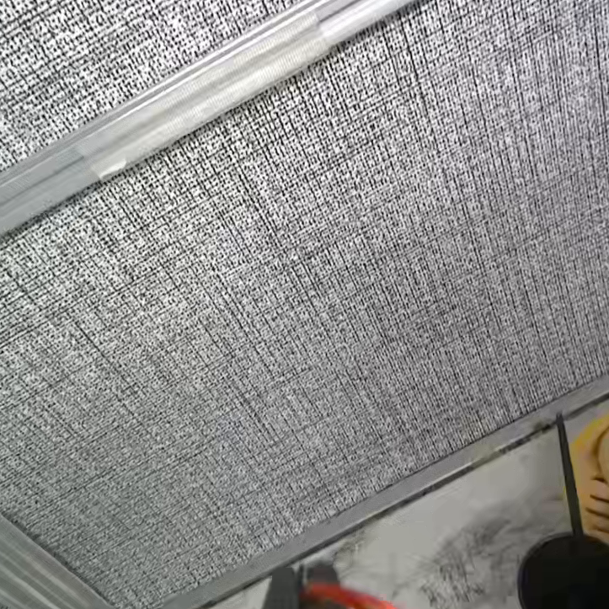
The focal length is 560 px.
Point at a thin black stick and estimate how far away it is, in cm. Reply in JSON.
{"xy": [567, 458], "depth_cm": 42.4}
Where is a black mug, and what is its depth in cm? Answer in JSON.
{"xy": [578, 567], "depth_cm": 43.7}
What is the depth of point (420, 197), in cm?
51.5
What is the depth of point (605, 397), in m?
0.607
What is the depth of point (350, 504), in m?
0.668
